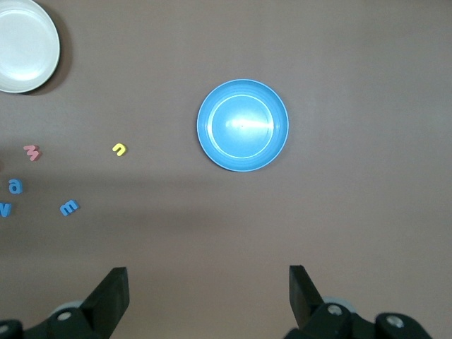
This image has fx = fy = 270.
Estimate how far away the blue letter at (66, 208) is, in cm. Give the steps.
True span ≈ 4.1 cm
Opposite edges: (61, 212), (76, 203)
Apparent span = √((76 − 61)² + (212 − 203)²) = 17 px
Depth = focal length × true span / apparent span = 270 × 4.1 / 17 = 65.1 cm
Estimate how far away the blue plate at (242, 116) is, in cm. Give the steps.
True span ≈ 19.7 cm
Opposite edges: (242, 79), (242, 171)
Apparent span = 171 − 79 = 92 px
Depth = focal length × true span / apparent span = 270 × 19.7 / 92 = 57.8 cm
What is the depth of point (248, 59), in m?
0.60
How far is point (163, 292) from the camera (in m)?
0.64
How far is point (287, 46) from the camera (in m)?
0.59
